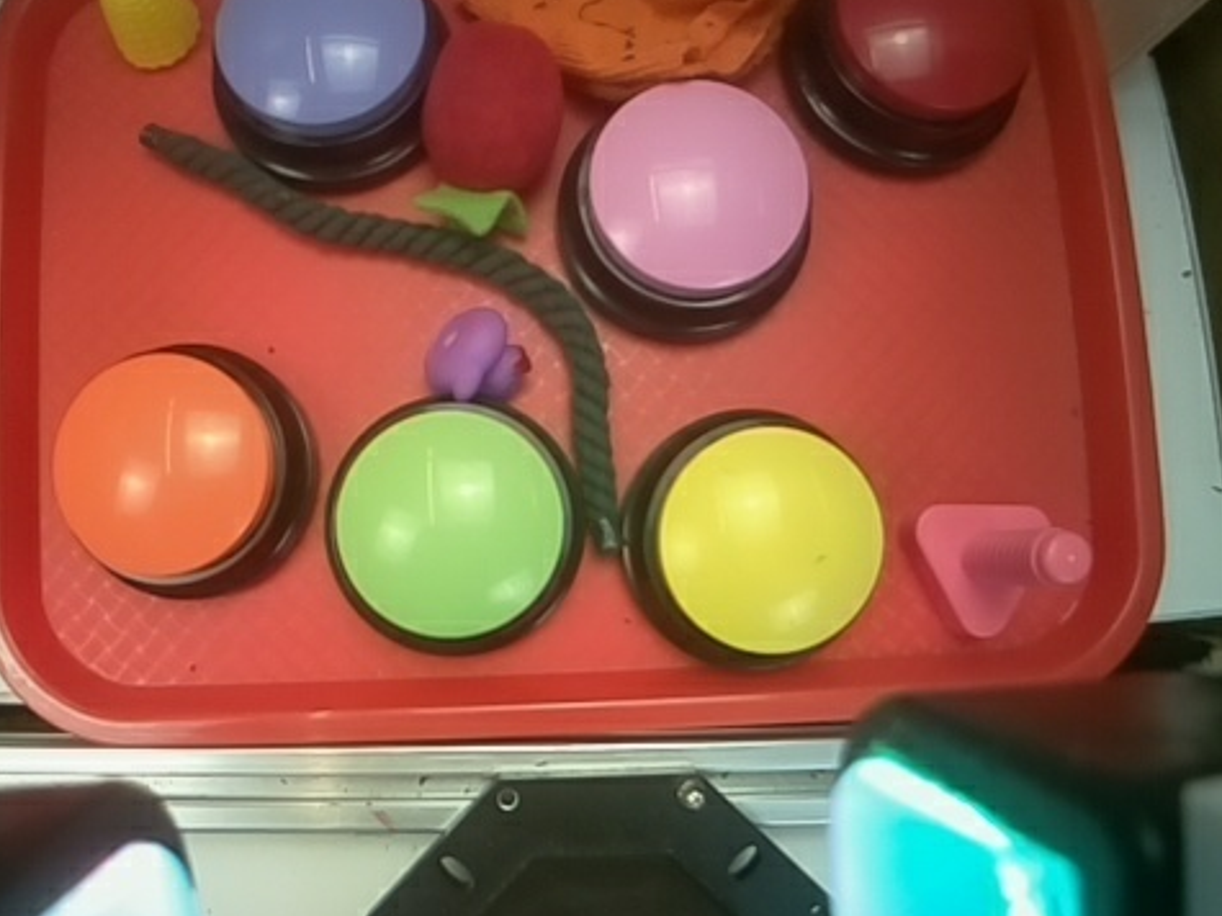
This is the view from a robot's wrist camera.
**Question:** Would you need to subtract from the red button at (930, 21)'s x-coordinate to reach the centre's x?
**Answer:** yes

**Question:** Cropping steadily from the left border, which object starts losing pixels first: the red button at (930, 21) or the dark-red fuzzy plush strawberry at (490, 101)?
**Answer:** the dark-red fuzzy plush strawberry

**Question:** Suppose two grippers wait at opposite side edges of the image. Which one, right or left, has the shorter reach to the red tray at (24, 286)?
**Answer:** left

